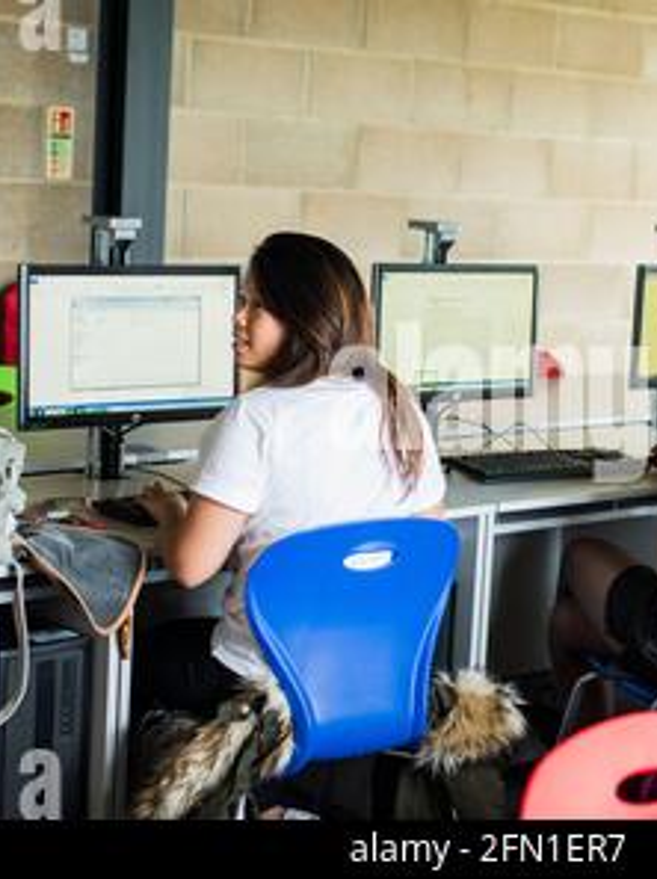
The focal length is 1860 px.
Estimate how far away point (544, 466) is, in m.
3.792
